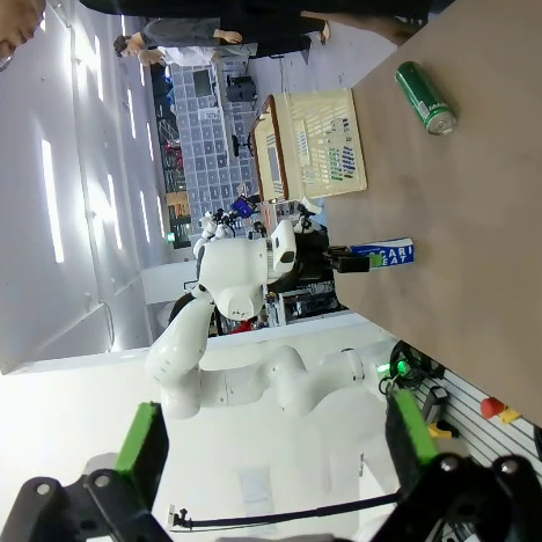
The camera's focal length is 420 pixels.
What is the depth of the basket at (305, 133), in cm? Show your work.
Physical size ~ 24.3 cm
Edge pixels: (299, 93), (314, 197)
Size in the image = sqrt((314 - 299)**2 + (197 - 93)**2) = 105 px
Depth = focal length * physical size / size in the image = 420 * 24.3 / 105 = 97.2 cm
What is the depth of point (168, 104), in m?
6.430
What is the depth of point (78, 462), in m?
2.091
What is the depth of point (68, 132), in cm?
381.7
